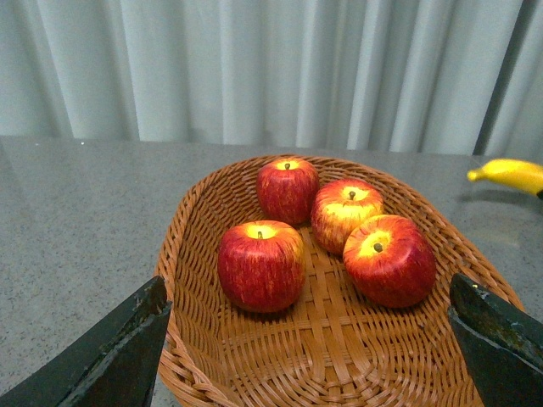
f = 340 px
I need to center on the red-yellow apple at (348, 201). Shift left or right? Right
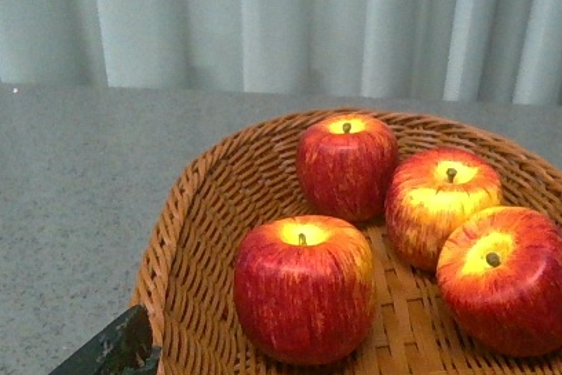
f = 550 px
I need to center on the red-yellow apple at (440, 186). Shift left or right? Right
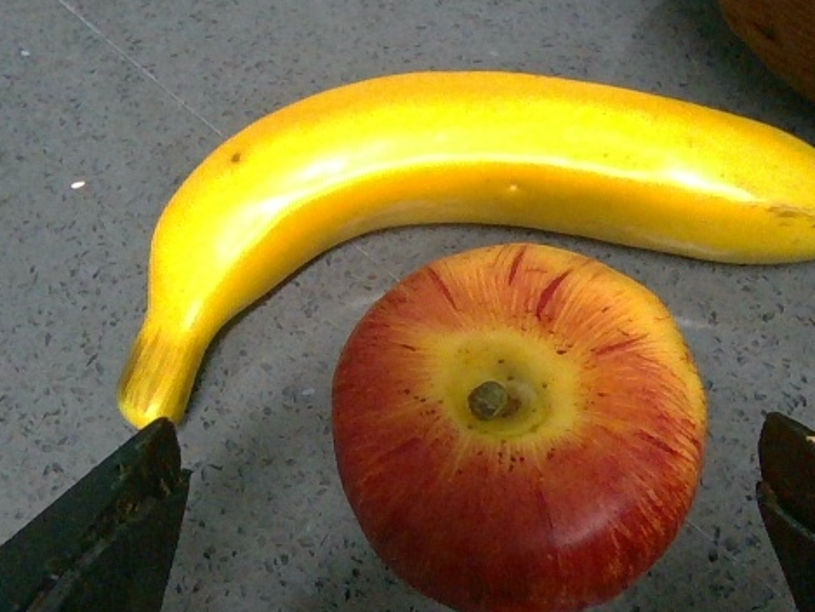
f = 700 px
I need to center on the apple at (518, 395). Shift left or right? Right
